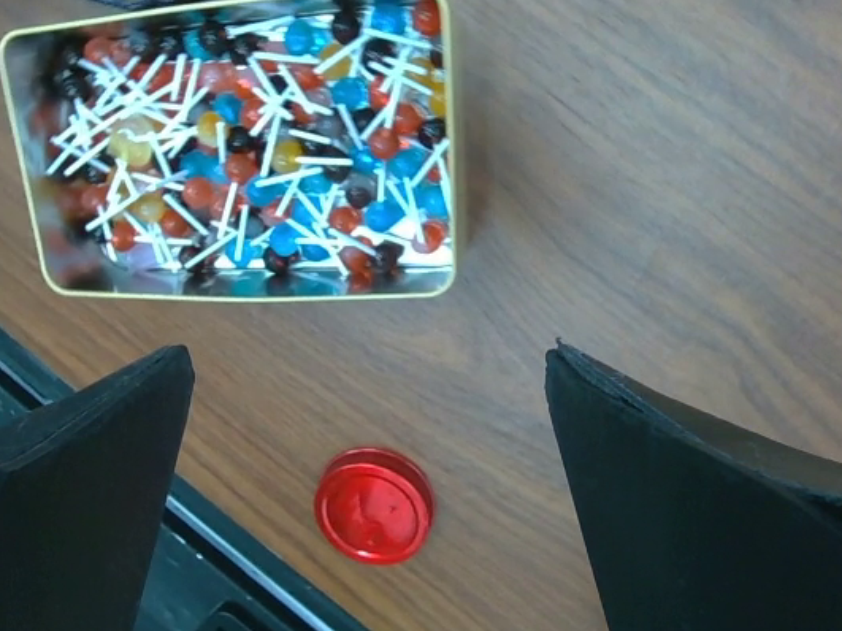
Question: if the hand moves 16 mm straight ahead, does it still fall short of the lid at (x=375, y=503)
Reply YES or NO.
Answer: YES.

Question: Determine the left-right offset of the lid at (x=375, y=503) from the fingertips. No need to be exact. Use a full sentence.
Answer: I need to move sideways to line up with the lid at (x=375, y=503), and the move is 3 mm to the right.

